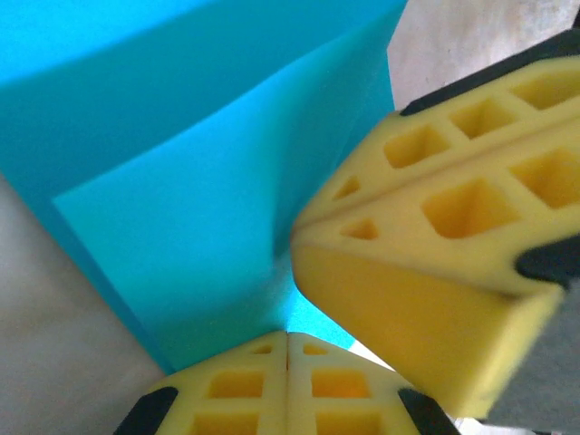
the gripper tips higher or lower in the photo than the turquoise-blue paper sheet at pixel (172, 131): lower
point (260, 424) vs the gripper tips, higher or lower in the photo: lower
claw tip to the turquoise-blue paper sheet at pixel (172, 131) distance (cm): 6.7
